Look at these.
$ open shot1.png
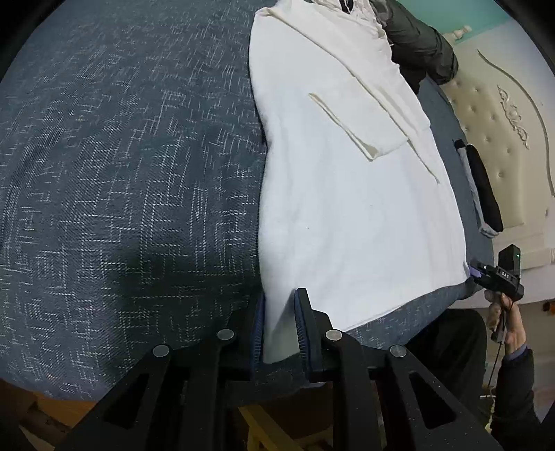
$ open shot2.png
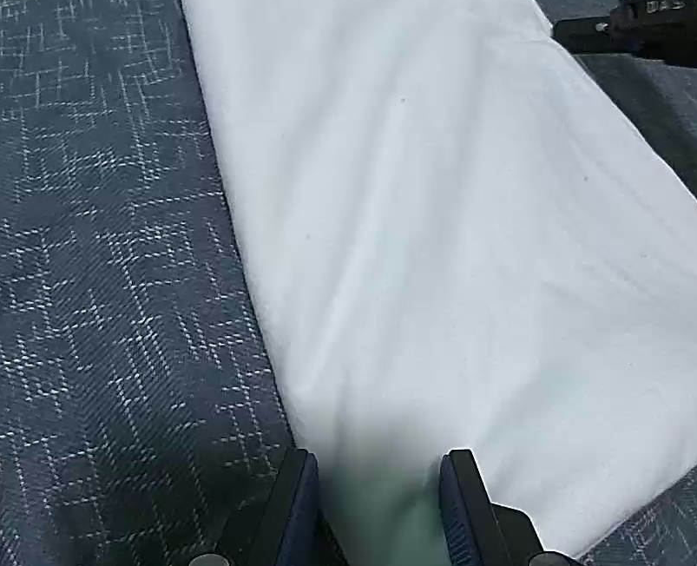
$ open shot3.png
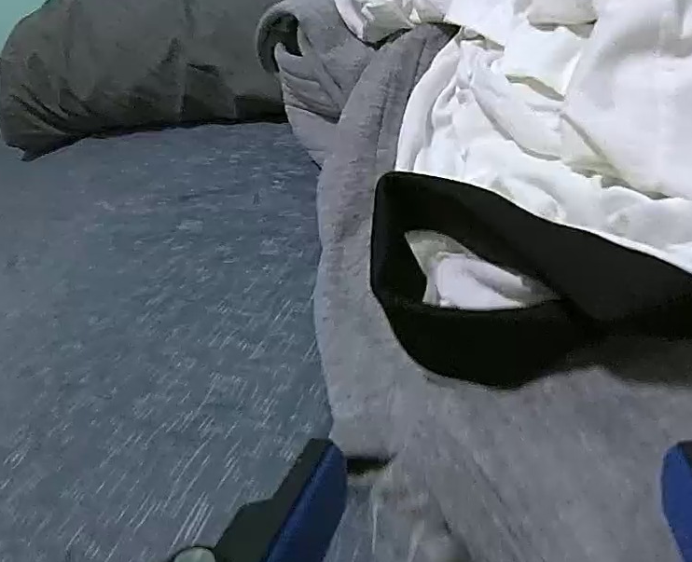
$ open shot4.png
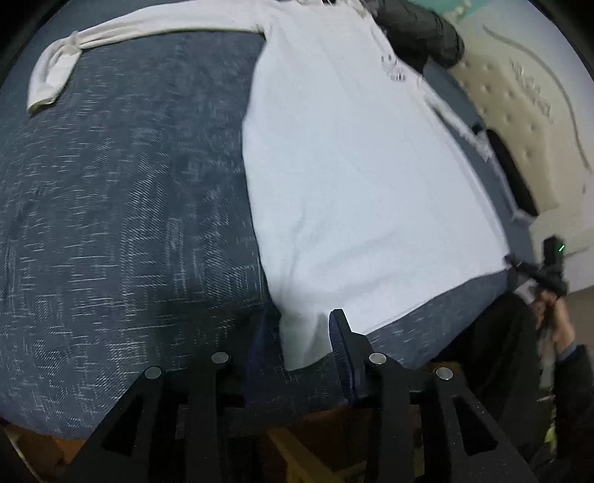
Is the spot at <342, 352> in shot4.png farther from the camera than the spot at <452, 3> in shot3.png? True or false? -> False
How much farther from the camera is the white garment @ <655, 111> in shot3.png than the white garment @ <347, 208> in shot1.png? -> 1.3 inches
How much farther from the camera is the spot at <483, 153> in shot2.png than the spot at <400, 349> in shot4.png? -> 1.0 inches
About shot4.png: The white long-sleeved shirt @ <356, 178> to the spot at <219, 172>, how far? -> 4.9 inches
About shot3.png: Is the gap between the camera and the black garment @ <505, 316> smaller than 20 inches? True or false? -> True
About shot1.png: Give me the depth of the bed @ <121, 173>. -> 3.9 inches
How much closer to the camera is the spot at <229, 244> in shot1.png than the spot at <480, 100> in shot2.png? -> 3.5 inches
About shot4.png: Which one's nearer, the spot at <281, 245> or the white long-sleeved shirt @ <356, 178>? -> The spot at <281, 245>
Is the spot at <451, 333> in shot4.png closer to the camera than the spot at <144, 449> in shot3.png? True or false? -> True
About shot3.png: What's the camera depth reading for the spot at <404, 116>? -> 13.5 inches
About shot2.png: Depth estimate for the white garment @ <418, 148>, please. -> 7.4 inches
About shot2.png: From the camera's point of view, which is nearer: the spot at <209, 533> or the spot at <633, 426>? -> The spot at <209, 533>
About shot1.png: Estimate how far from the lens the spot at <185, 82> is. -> 5.1 inches
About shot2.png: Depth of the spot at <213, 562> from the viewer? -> 2.9 inches
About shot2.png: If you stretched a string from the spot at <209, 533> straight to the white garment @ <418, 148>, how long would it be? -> 5.6 inches
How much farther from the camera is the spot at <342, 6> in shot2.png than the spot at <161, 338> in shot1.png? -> 4.6 inches
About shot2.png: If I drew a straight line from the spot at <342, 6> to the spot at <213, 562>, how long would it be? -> 8.5 inches
